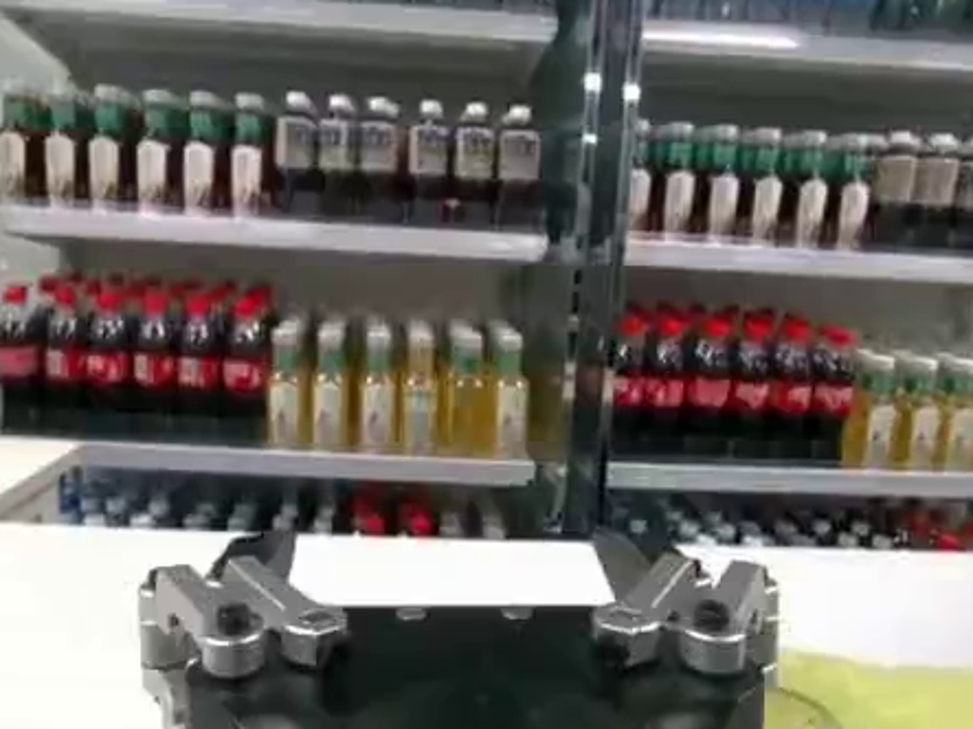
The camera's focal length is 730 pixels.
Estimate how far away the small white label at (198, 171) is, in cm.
112.7
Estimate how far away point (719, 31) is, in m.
1.203
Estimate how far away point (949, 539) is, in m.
1.255
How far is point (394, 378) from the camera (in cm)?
118.2
